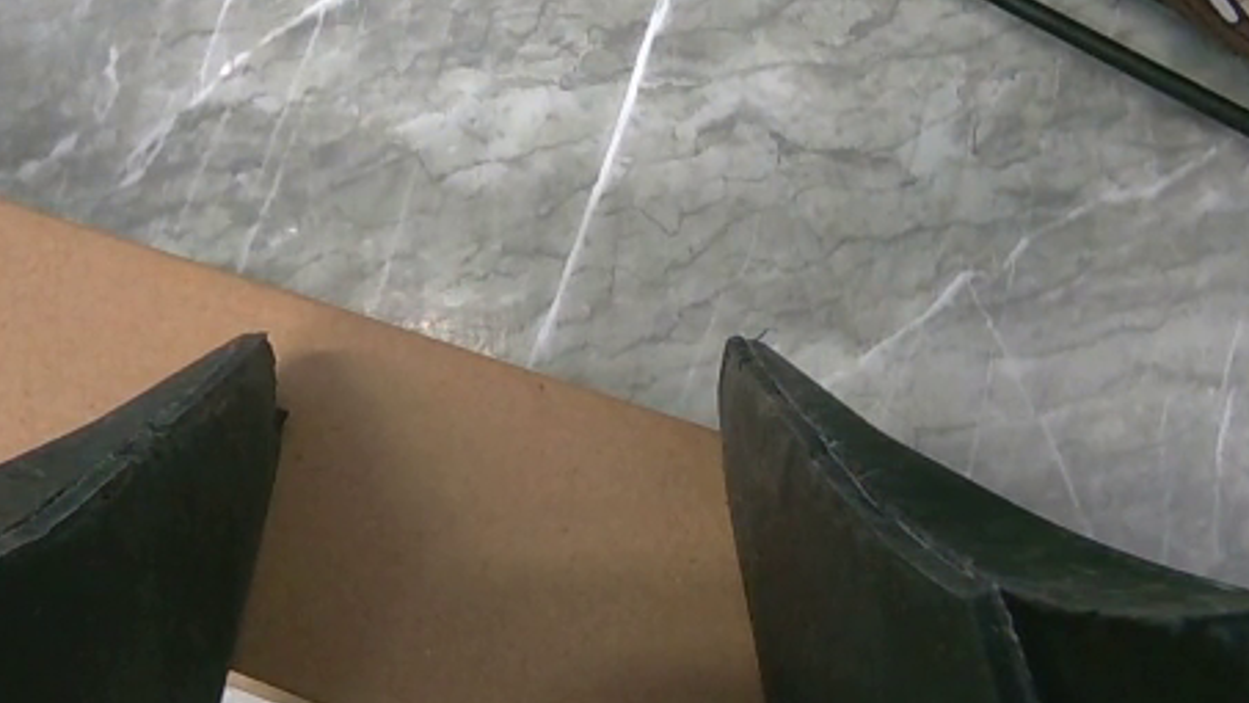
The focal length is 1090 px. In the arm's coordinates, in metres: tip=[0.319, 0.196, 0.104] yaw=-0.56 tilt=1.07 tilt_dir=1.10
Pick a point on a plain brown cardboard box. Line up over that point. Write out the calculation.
Plain brown cardboard box: pixel (497, 583)
Spot straight below the gripper: (498, 369)
Error right in the image ~ 0.002 m
Error up in the image ~ -0.028 m
Image right, in the arm's axes = (cos(yaw), sin(yaw)) = (cos(-0.56), sin(-0.56)) = (0.847, -0.531)
Image up, in the arm's axes = (-sin(yaw), cos(yaw)) = (0.531, 0.847)
Move = error right * image right + error up * image up = 0.002 * (0.847, -0.531) + (-0.028) * (0.531, 0.847) = (-0.013, -0.025) m
Target = tip + move = (0.319, 0.196) + (-0.013, -0.025) = (0.306, 0.171) m
Distance to move = sqrt((-0.013)**2 + (-0.025)**2) = 0.028 m
Already lined up (within 0.02 m)? 0.028 >= 0.02, so no
